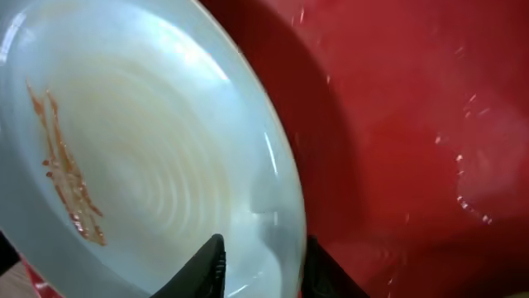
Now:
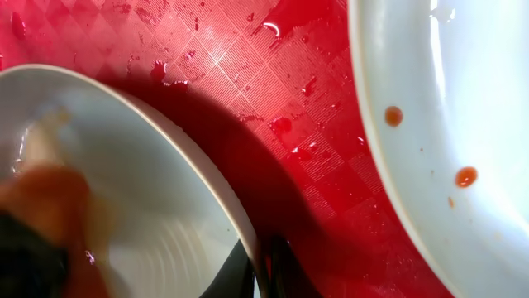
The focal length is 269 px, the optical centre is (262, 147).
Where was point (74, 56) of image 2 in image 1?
out of view
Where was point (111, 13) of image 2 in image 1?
out of view
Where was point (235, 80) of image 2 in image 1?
out of view
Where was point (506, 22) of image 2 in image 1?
out of view
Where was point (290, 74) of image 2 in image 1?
out of view
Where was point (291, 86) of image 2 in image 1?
out of view
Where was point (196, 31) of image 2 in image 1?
out of view
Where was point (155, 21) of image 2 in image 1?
out of view
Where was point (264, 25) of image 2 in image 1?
out of view
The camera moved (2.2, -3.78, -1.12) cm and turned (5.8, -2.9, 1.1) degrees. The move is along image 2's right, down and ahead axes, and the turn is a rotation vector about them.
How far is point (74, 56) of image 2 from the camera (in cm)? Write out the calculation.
Same point in image 1: out of view, so can't triangulate
Estimated depth ≈ 11.5 cm
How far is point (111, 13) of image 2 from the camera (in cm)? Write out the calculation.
Same point in image 1: out of view, so can't triangulate
Estimated depth ≈ 10.1 cm
